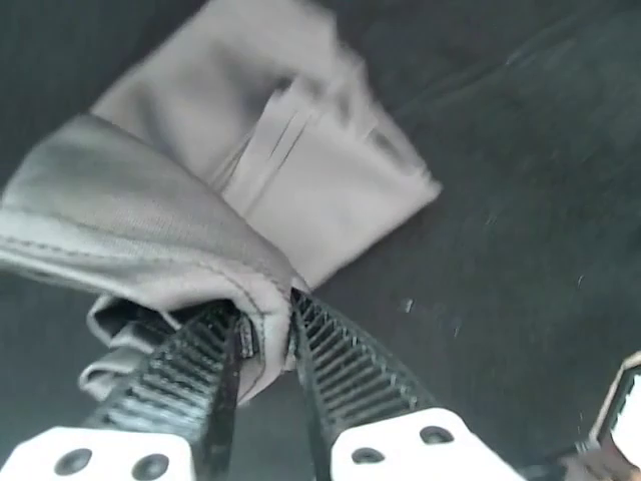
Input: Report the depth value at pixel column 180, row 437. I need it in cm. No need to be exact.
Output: 9 cm
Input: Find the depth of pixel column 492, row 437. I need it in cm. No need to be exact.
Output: 25 cm
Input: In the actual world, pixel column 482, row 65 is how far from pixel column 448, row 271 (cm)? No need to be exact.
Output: 11 cm
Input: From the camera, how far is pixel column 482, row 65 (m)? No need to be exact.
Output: 0.23 m
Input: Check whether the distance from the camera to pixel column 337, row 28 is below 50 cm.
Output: yep
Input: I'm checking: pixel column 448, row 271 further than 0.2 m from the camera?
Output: yep
